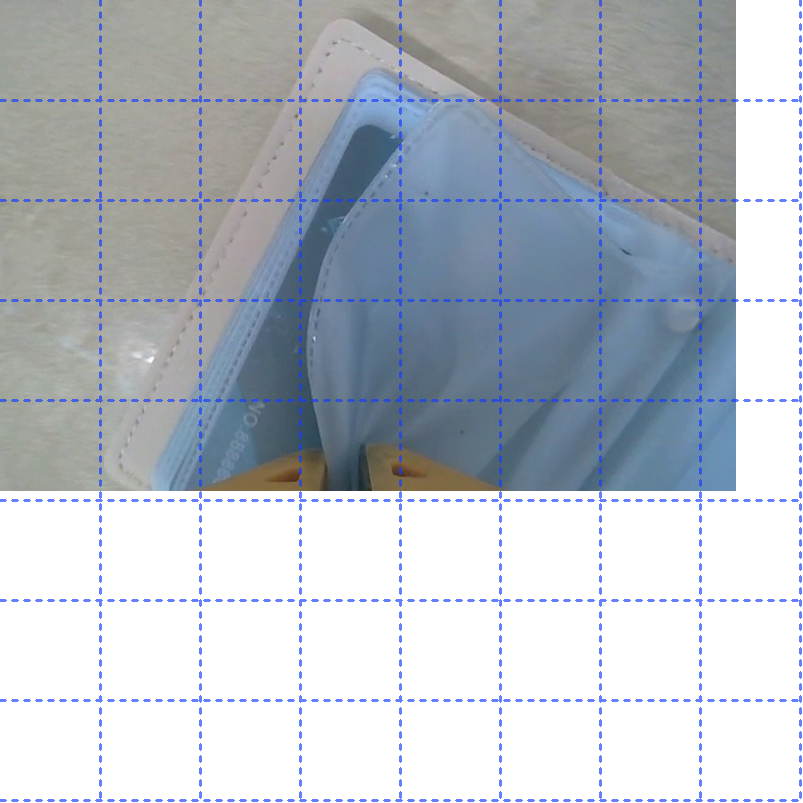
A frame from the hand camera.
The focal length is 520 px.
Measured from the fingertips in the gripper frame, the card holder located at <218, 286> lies 1 inch left, 1 inch up and 1 inch forward.
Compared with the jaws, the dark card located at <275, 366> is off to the left.
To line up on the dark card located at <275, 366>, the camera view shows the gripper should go up.
